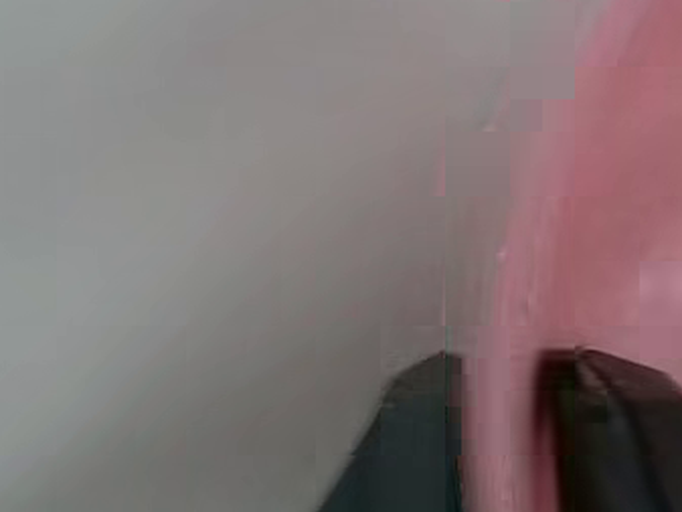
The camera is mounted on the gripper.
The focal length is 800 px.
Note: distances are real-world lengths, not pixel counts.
**Question:** What's the distance between pixel column 678, row 336 and pixel column 628, row 472? Roughly is fine.
**Answer:** around 2 inches

**Question:** Tell me the distance from the camera to pixel column 395, row 415. Roughly is fine.
**Answer:** around 3 inches

**Question:** I need to know which of pixel column 678, row 336 and pixel column 405, row 419 is farther from the camera.
**Answer:** pixel column 678, row 336

**Question:** distance from camera to pixel column 415, row 456? Roughly is fine.
**Answer:** around 3 inches

**Question:** Based on this photo, what's the distance between pixel column 395, row 415 and pixel column 648, row 488? Roughly is fine.
**Answer:** around 1 inch

